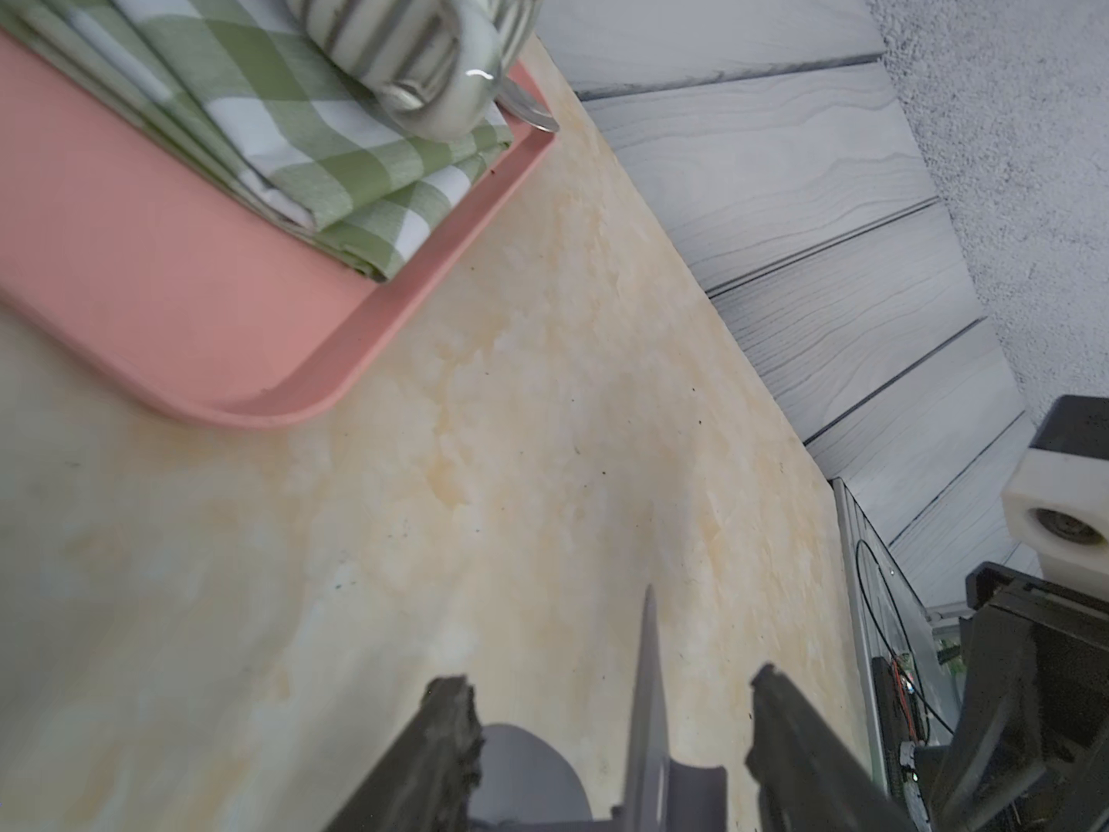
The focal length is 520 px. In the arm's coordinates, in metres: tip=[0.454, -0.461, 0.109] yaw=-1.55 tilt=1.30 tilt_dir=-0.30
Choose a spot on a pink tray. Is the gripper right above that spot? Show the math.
Pink tray: pixel (194, 302)
Going straight down, the gripper lands at: (361, 742)
Error right in the picture ≈ -0.081 m
Error up in the picture ≈ 0.086 m
Picture right, in the arm's axes = (cos(yaw), sin(yaw)) = (cos(-1.55), sin(-1.55)) = (0.021, -1.000)
Picture up, in the arm's axes = (-sin(yaw), cos(yaw)) = (1.000, 0.021)
Move = error right × picture right + error up × picture up = -0.081 × (0.021, -1.000) + 0.086 × (1.000, 0.021) = (0.084, 0.083) m
Target = tip + move = (0.454, -0.461) + (0.084, 0.083) = (0.538, -0.378) m
Length of the move = √(0.084² + 0.083²) = 0.118 m
Lined up (within 0.02 m)? 0.118 ≥ 0.02, so no
